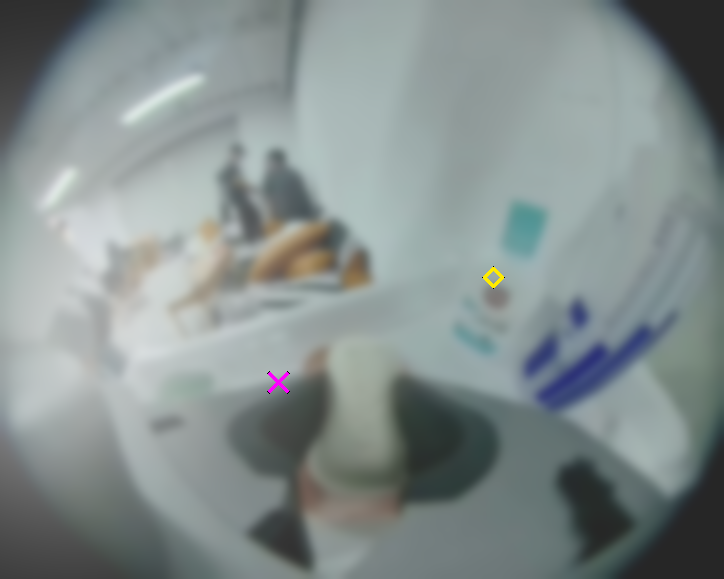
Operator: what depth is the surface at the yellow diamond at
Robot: about 3.9 inches
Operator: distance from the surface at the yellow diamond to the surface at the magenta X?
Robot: about 7.4 inches
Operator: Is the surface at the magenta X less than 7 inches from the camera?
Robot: yes
